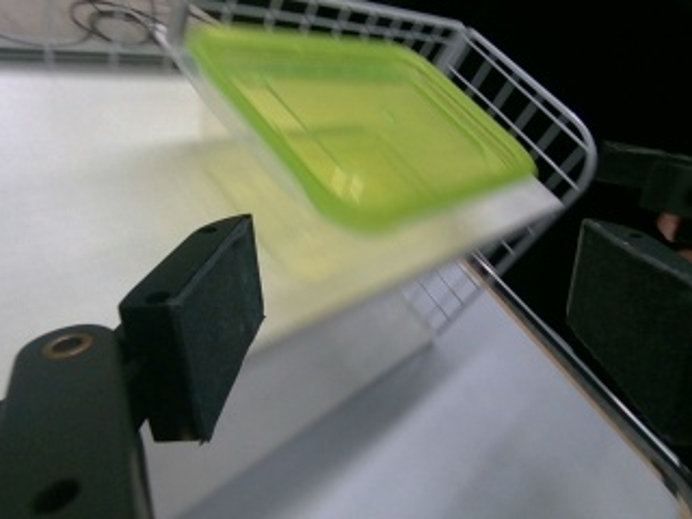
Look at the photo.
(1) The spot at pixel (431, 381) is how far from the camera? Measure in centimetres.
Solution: 44.1
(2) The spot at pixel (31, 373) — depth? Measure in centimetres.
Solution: 6.7
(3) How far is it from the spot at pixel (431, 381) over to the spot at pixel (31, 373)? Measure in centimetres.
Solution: 40.8
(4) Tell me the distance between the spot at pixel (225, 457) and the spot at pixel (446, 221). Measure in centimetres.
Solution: 20.8
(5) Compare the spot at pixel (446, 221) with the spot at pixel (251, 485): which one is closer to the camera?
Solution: spot at pixel (446, 221)
